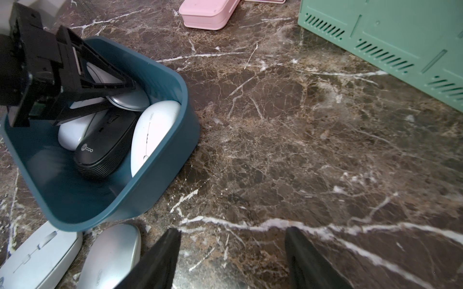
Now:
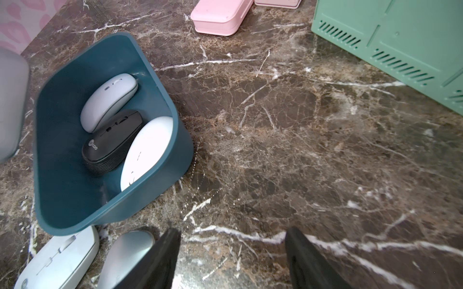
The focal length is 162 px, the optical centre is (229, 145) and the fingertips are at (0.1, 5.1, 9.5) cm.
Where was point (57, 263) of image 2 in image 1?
[35, 260]
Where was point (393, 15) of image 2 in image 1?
[374, 5]
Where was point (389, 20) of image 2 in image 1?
[370, 10]
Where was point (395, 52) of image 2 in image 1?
[376, 42]
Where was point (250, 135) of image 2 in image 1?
[238, 125]
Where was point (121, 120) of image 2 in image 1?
[113, 119]
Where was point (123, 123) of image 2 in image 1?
[115, 121]
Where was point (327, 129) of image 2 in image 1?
[313, 118]
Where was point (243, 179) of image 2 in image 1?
[231, 169]
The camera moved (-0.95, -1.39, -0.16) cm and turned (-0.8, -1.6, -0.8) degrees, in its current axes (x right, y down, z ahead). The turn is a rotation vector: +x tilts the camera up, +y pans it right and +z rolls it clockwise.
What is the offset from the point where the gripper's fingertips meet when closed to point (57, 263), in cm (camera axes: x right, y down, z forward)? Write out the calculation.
Match in image 1: (35, 260)
Lens distortion: small, but non-square pixels can throw off triangulation
Depth by eye ≈ 17.5 cm
Right of the camera ≈ -18.7 cm
Down from the camera ≈ 12.0 cm
Offset = (right, down, depth) − fingertips = (-18.7, 12.0, 17.5) − (0.1, 5.1, 9.5) = (-18.8, 6.9, 8.0) cm
Between the fingers? no
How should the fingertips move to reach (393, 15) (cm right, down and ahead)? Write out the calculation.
Match in image 1: (374, 5)
Lens distortion: small, but non-square pixels can throw off triangulation
Depth by eye ≈ 16.0 cm
Right of the camera ≈ 16.3 cm
Down from the camera ≈ -12.0 cm
Offset = (right, down, depth) − fingertips = (16.3, -12.0, 16.0) − (0.1, 5.1, 9.5) = (16.2, -17.1, 6.5) cm
Between the fingers? no
